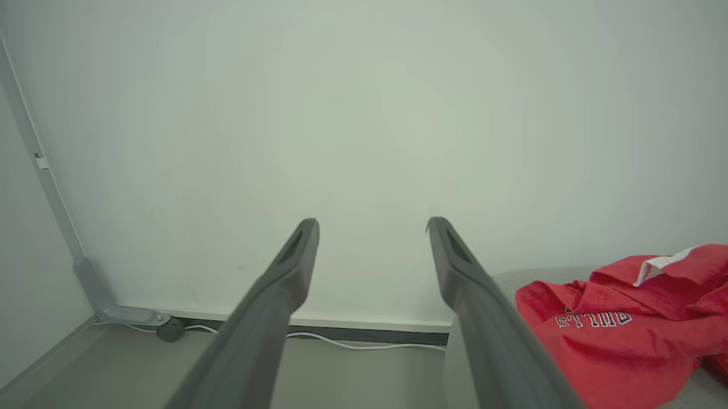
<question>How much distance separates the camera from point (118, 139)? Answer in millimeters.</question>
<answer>505</answer>
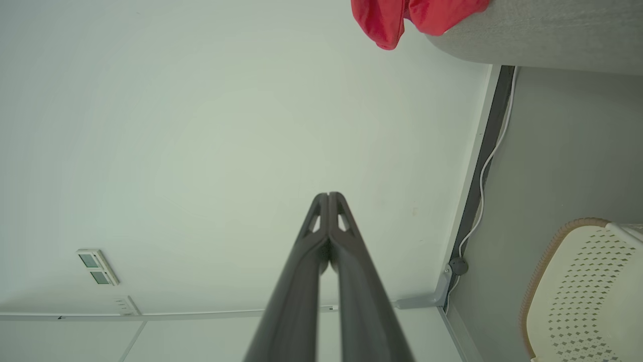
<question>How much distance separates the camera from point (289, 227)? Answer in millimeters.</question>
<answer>719</answer>
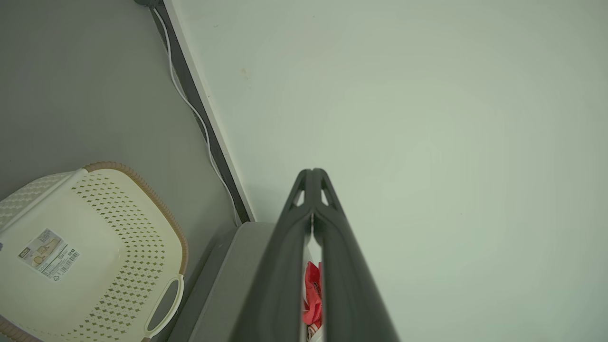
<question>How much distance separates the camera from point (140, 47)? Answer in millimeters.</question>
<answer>506</answer>
